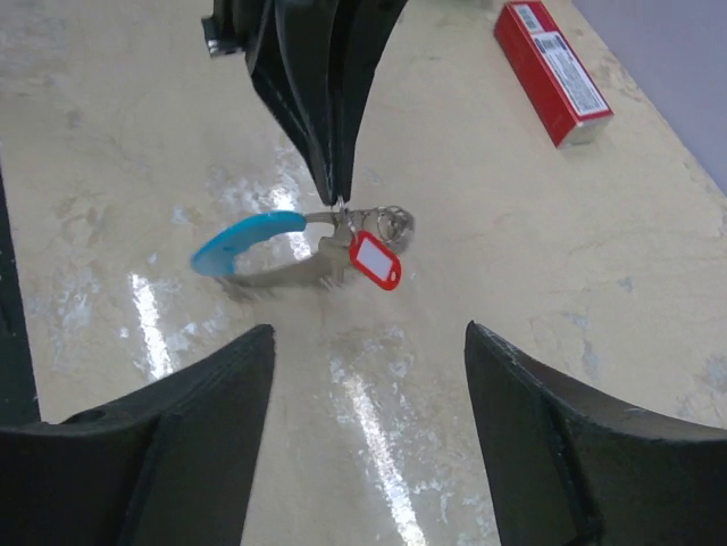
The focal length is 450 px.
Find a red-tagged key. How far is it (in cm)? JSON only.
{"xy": [369, 255], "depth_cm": 24.8}
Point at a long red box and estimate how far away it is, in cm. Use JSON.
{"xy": [571, 107], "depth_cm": 46.8}
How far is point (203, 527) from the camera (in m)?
0.088
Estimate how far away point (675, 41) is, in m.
0.499
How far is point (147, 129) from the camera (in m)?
0.451
